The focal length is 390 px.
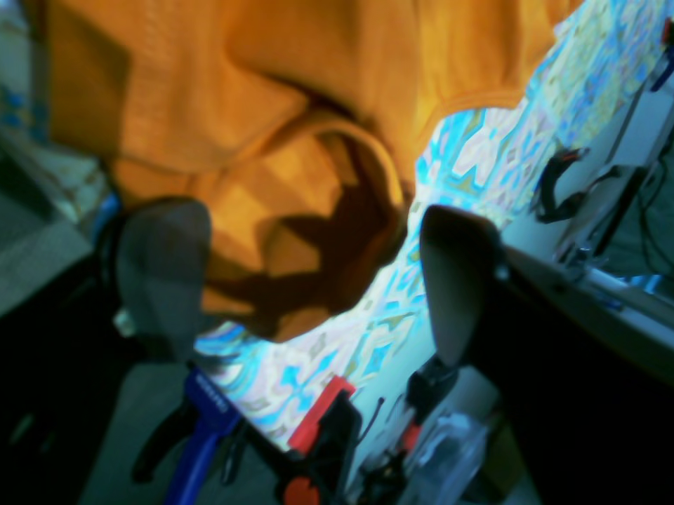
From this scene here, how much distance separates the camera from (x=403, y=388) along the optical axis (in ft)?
1.230

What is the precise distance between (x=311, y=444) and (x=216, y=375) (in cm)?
13.1

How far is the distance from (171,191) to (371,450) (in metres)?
0.391

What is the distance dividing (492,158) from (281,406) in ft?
0.666

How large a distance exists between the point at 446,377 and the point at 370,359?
0.186 m

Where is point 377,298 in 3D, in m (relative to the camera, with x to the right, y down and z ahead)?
(0.024, 0.028, 0.238)

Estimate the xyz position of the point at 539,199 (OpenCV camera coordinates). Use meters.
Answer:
(0.193, -0.051, 0.387)

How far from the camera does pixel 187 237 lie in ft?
0.276

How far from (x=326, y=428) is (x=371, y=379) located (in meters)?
0.056

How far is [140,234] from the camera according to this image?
7.0 centimetres

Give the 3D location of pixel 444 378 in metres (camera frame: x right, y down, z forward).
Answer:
(0.114, 0.135, 0.421)

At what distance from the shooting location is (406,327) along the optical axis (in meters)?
0.300

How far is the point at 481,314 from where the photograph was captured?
0.080 meters

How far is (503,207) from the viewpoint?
1.045ft

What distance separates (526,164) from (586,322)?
28.4 cm

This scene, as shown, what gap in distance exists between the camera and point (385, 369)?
1.019 feet

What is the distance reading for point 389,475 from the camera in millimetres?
477

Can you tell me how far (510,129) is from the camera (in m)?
0.258
